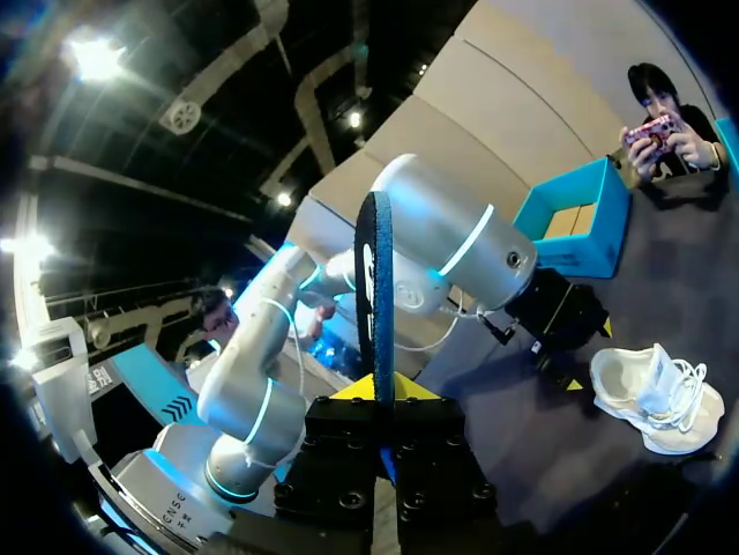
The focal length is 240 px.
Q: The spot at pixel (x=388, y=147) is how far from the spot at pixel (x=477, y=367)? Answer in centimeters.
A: 202.9 centimeters
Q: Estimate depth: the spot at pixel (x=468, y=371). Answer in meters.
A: 0.699 meters
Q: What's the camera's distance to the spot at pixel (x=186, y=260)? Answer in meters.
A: 4.039 meters
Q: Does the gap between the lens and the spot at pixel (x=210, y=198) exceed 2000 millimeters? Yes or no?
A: Yes
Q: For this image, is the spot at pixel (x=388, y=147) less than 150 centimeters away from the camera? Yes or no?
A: No
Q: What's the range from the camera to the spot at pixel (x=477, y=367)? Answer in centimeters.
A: 67.4 centimeters
